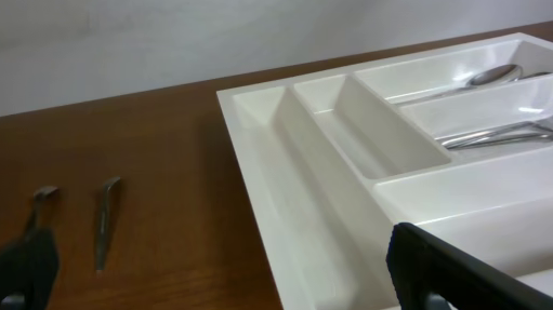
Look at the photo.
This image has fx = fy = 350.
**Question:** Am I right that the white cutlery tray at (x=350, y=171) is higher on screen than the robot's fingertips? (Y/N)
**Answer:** Y.

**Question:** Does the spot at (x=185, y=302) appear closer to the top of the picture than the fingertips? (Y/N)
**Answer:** N.

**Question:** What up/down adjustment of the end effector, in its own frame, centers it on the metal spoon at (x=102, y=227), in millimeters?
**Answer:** It's 170 mm down.

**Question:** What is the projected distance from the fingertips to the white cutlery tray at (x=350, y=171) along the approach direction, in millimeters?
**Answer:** About 176 mm along the axis.

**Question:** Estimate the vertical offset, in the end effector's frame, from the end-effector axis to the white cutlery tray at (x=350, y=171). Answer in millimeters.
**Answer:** Go 97 mm down.

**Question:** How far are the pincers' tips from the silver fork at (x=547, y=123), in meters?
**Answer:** Looks like 0.449 m.

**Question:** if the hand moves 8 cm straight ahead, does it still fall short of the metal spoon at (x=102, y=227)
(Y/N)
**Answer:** Y

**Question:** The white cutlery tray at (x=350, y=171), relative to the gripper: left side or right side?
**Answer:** My answer: right.

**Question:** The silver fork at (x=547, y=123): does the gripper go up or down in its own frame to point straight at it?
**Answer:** Move down.

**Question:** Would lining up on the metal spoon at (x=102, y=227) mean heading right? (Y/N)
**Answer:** N

